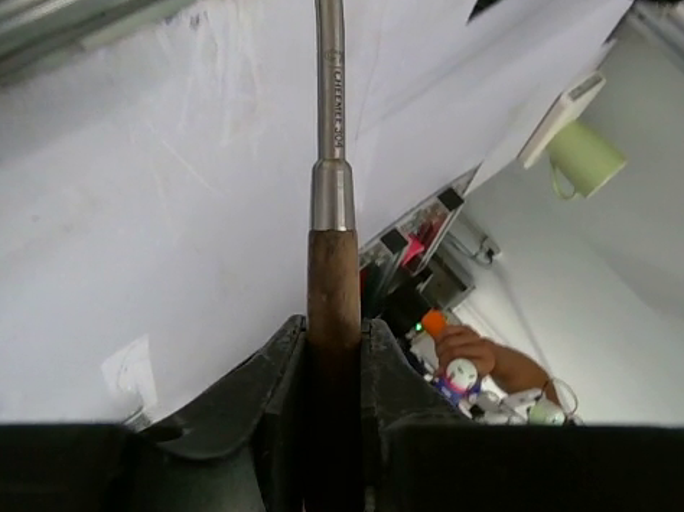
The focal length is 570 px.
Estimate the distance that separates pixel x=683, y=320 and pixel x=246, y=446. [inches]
49 in
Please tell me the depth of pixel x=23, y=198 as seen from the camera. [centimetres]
24 cm
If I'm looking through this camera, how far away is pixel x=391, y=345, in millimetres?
120 mm
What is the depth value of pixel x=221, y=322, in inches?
23 in
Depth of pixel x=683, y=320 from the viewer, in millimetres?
1092 mm
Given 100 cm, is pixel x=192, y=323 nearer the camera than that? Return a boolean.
true
